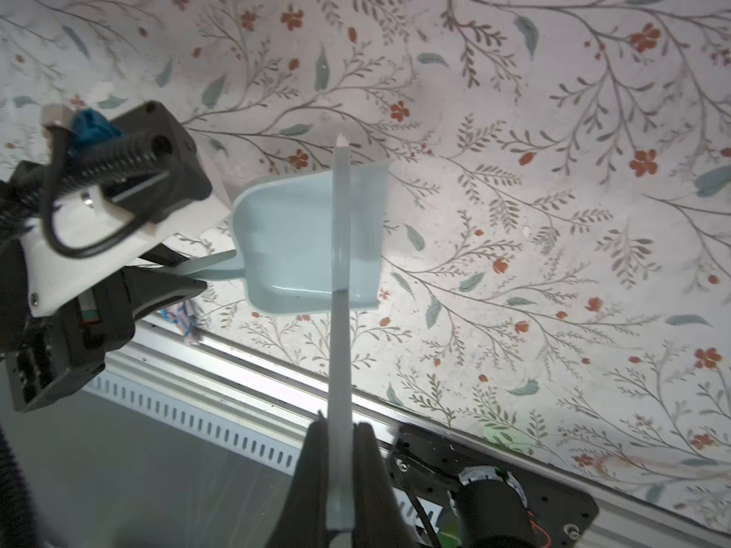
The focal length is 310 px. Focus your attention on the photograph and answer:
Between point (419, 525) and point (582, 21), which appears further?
point (419, 525)

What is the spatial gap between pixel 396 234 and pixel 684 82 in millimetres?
212

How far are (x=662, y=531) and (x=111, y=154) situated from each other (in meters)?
0.510

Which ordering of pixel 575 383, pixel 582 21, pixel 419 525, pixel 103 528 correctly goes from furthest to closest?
pixel 103 528, pixel 419 525, pixel 575 383, pixel 582 21

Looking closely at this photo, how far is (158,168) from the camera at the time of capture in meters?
0.103

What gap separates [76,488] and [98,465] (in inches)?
2.63

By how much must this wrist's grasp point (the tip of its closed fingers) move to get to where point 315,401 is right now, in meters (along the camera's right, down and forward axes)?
(-0.045, 0.077, 0.228)

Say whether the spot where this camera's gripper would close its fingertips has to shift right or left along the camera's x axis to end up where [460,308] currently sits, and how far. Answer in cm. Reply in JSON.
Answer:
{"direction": "right", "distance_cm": 9.1}

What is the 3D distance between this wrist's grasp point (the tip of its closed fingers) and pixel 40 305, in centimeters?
14.0

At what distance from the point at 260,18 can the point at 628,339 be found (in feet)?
1.261

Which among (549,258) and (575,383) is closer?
(549,258)

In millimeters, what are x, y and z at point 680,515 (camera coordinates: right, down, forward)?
(295, 213, 319)

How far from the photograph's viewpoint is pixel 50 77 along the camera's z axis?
0.827ft

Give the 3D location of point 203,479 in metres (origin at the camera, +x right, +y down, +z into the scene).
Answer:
(-0.202, 0.239, 0.371)

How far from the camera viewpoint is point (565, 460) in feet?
1.027

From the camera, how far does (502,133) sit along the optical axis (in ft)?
0.781

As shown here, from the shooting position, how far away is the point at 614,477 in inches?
12.33

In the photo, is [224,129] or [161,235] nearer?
[161,235]

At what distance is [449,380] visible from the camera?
0.301 metres

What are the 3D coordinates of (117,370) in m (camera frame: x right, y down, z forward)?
(-0.289, 0.105, 0.336)

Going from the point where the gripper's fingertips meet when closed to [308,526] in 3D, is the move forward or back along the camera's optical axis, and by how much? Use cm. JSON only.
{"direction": "back", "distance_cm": 3.6}

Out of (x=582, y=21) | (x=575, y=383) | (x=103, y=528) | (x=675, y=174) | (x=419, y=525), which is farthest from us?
(x=103, y=528)

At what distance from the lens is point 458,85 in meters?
0.231

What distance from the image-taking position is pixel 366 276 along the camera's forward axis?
0.266m

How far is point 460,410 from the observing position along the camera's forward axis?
30.9 cm

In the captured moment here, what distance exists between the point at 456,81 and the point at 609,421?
1.007 feet

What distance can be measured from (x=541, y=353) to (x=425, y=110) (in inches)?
8.55
